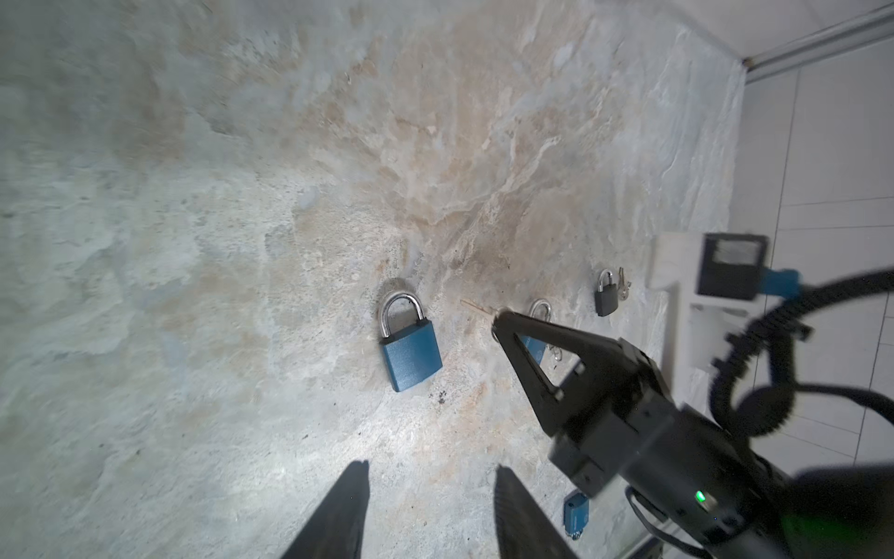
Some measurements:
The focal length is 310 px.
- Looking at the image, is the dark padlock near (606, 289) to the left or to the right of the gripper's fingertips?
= right
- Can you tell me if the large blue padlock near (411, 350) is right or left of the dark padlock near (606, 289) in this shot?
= left
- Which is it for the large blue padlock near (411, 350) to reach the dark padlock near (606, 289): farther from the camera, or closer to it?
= farther
